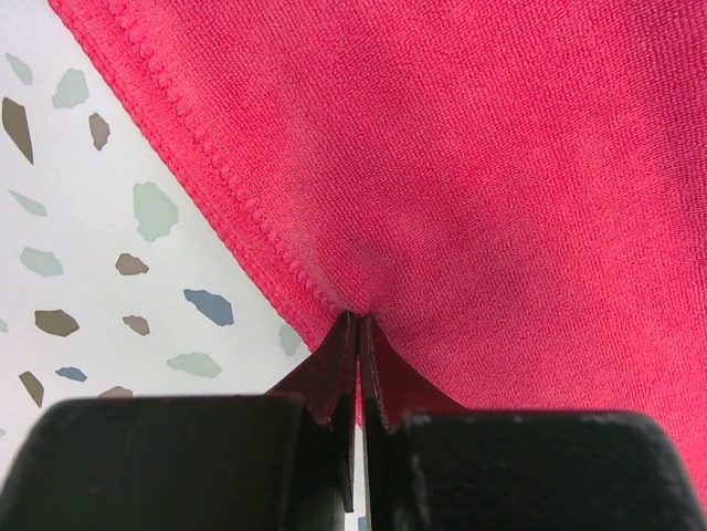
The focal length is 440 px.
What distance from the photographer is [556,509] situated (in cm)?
2.9

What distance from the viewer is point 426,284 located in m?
0.142

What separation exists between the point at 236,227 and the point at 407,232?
0.053 m

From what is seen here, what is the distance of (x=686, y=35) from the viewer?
10.7 cm

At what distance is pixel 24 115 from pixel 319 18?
0.092 m

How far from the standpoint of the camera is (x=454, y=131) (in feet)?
0.398

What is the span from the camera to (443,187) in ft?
0.421

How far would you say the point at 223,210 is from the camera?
0.134 metres

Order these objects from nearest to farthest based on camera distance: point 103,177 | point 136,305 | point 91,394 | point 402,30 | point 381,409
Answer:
point 381,409 → point 402,30 → point 103,177 → point 136,305 → point 91,394

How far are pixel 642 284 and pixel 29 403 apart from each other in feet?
0.779

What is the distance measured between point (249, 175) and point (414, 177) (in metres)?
0.050

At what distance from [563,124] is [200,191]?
10.7 cm

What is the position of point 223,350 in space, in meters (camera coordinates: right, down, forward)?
(-0.052, 0.029, 0.162)

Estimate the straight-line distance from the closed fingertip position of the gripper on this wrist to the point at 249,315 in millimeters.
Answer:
39

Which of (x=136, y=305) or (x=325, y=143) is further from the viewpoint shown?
(x=136, y=305)

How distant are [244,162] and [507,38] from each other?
0.262 ft

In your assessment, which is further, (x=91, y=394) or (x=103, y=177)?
(x=91, y=394)

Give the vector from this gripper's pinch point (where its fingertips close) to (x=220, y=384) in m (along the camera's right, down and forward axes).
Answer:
(-0.054, 0.026, 0.020)

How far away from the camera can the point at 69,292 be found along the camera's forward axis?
15.4 centimetres

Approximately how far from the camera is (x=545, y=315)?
0.471ft

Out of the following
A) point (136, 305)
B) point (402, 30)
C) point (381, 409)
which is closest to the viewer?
point (381, 409)

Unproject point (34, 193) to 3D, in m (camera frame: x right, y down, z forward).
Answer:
(-0.105, -0.025, 0.137)

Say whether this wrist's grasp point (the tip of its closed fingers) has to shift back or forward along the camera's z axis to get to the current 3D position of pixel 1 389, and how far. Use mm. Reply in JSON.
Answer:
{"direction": "forward", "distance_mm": 27}

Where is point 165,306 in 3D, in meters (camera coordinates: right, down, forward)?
(-0.071, 0.012, 0.155)

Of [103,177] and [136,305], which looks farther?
[136,305]

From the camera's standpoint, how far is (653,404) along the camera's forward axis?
15.6cm

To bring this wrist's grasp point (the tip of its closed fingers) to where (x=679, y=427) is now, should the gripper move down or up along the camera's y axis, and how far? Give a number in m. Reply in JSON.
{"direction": "down", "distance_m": 0.040}
